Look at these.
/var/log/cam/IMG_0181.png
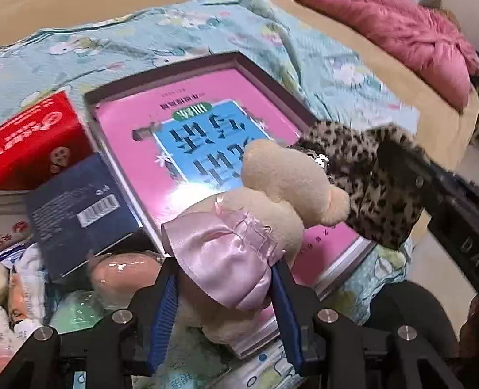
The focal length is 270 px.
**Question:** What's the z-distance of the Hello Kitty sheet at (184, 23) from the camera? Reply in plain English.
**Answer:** About 43.3cm from the camera.

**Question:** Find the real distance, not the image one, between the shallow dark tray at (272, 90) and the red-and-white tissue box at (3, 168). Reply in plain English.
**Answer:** I'd say 31.4cm.

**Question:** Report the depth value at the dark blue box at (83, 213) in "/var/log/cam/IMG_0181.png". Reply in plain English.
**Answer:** The depth is 16.2cm.

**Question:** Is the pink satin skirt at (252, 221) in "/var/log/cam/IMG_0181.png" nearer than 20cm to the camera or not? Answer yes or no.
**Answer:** Yes

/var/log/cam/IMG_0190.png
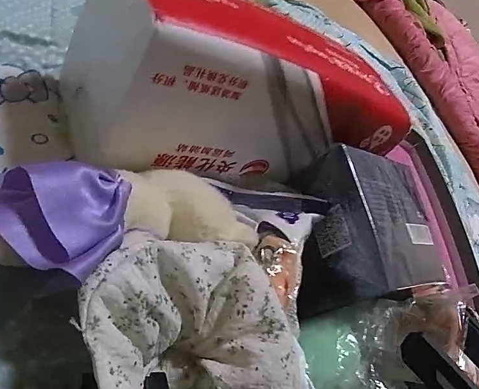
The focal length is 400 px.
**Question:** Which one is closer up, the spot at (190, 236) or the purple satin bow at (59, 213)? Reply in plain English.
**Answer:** It's the purple satin bow at (59, 213).

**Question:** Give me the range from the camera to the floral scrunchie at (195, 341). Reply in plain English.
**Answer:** Maybe 11.5cm.

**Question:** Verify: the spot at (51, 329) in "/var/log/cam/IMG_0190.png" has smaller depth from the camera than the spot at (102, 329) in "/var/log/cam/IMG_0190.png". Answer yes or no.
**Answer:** No

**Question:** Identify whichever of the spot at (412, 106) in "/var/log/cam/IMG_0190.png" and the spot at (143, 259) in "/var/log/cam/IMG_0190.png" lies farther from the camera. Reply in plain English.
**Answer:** It's the spot at (412, 106) in "/var/log/cam/IMG_0190.png".

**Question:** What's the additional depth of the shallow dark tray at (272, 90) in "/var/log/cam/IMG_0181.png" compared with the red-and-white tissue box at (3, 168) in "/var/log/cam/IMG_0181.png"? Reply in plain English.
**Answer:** Estimated 19.6cm.

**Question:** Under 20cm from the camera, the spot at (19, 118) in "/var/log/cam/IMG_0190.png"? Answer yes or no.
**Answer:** Yes

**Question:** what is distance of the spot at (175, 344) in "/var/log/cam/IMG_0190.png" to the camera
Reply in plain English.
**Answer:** 11.5cm, roughly.

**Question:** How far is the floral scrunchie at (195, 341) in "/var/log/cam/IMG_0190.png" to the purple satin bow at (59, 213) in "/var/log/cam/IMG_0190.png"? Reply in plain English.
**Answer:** Looks like 5.7cm.

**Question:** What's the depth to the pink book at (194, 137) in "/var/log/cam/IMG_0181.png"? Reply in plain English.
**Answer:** Roughly 28.5cm from the viewpoint.

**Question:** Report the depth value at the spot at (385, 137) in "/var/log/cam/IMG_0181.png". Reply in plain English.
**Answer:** About 15.9cm from the camera.

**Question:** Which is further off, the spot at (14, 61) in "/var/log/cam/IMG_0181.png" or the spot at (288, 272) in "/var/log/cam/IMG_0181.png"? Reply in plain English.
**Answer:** My answer is the spot at (14, 61) in "/var/log/cam/IMG_0181.png".

